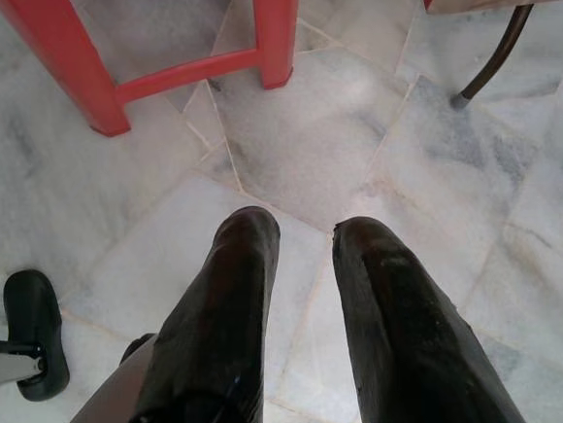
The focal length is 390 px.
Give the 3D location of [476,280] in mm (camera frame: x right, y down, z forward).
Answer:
(354, 125, 719)

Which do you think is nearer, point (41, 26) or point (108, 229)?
point (41, 26)

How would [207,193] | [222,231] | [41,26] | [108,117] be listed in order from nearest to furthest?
[222,231] → [41,26] → [108,117] → [207,193]

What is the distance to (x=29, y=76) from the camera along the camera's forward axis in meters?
0.63

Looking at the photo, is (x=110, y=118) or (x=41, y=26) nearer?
(x=41, y=26)

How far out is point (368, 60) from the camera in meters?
0.71

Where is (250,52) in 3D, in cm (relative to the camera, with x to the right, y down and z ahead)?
(-4.3, -21.9, 53.7)

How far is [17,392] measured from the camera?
0.61 meters

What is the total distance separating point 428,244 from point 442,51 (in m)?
0.36

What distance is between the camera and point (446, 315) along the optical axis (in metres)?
0.06

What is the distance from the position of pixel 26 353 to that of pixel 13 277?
0.397 ft

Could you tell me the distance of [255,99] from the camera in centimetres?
67.6

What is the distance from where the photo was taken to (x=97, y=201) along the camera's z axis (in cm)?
63.5

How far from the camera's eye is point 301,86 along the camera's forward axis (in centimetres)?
68.8

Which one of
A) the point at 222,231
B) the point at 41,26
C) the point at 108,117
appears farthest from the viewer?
the point at 108,117

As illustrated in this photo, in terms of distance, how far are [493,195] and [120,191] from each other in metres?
0.66

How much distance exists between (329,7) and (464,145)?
0.35 m

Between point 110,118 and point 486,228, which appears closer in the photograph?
point 110,118

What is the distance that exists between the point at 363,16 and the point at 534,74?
350 millimetres

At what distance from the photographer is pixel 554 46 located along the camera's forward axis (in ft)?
2.49

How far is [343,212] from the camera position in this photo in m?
0.69

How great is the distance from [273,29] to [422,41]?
369mm

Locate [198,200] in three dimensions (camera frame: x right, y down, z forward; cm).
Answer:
(-14.0, -1.9, 65.6)
